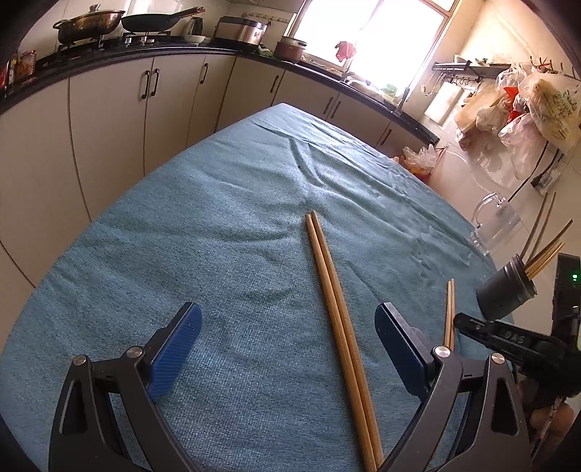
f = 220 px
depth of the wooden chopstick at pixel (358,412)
The wooden chopstick at pixel (358,412) sits about 4.1 inches away.
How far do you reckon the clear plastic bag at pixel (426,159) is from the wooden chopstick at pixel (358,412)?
Best guess: 51.8 inches.
